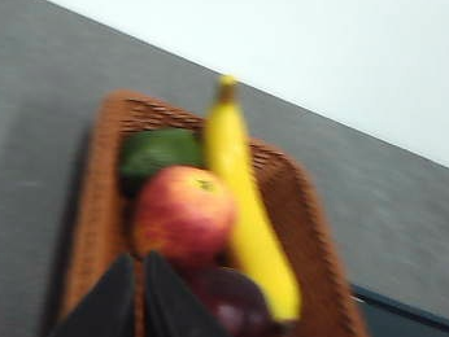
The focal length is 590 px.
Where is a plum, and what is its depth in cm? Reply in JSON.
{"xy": [234, 303], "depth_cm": 33.2}
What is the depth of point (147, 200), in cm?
39.8
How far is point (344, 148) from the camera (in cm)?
77.2
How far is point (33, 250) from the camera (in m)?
0.393
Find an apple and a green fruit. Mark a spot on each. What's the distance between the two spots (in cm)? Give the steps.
Apple: pixel (184, 213), depth ≈ 38.0 cm
Green fruit: pixel (160, 153), depth ≈ 44.3 cm
Gap across the image ≈ 3.9 cm
Depth gap = 44.3 - 38.0 = 6.3 cm
Total distance = sqrt(gap across the image^2 + depth gap^2) = sqrt(3.9^2 + 6.3^2) = 7.4 cm
